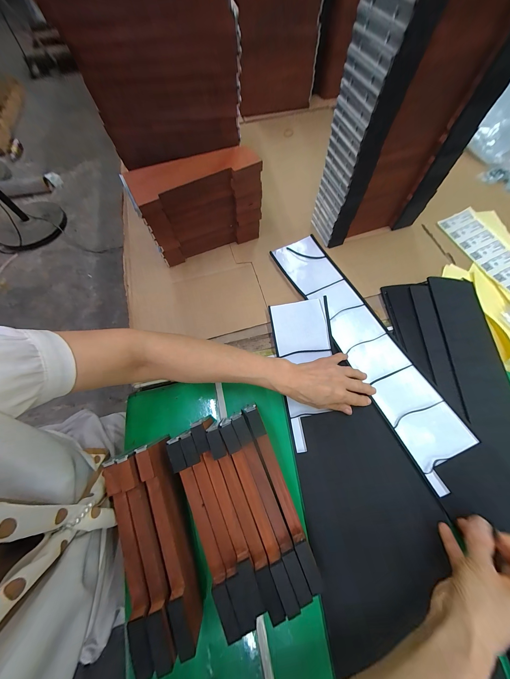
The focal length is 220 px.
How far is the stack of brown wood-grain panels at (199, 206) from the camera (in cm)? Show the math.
Edge pixels: (124, 185), (261, 162)
Physical size: about 25.3 cm
Size in pixels = sqrt((261 - 124)^2 + (185 - 162)^2) = 139 px
Distance from the camera = focal length * physical size / size in pixels = 220 * 25.3 / 139 = 40.0 cm
